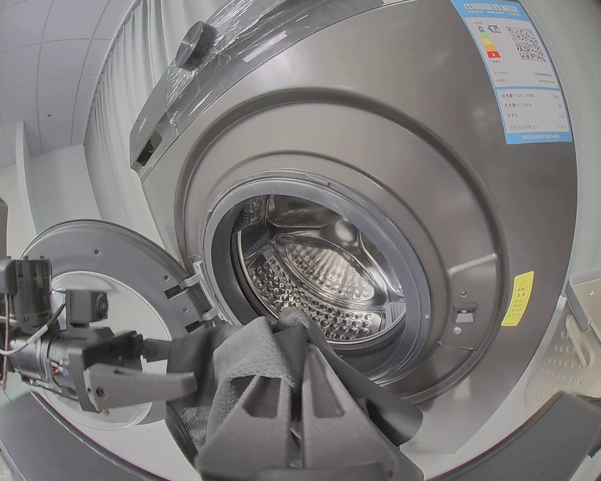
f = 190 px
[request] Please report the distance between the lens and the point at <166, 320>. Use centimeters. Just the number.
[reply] 28.5
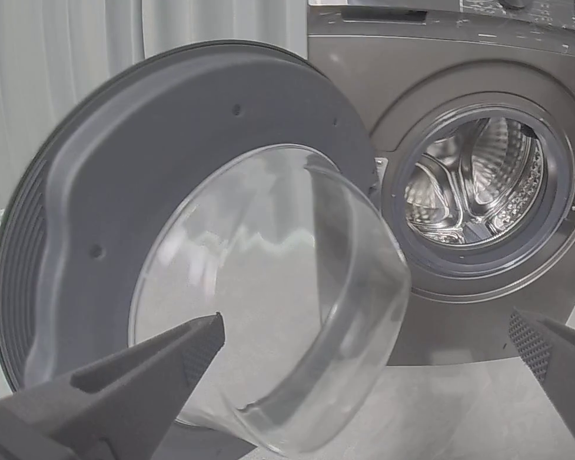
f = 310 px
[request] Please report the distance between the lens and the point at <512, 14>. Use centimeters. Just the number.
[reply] 27.0
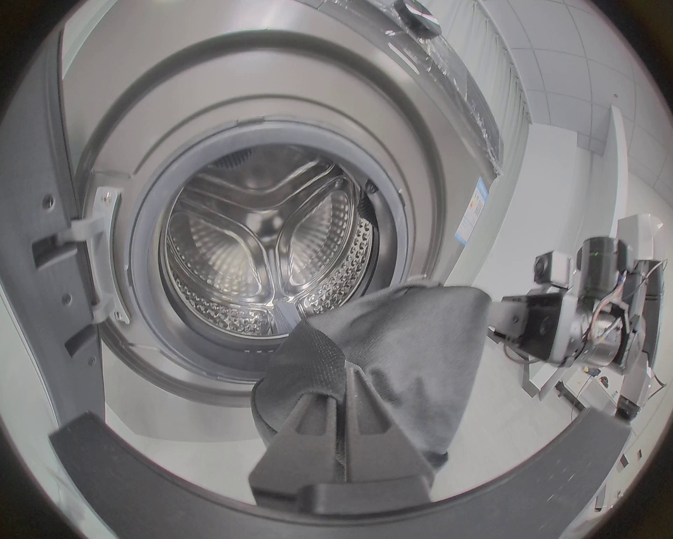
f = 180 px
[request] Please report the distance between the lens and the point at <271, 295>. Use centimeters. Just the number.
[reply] 51.8
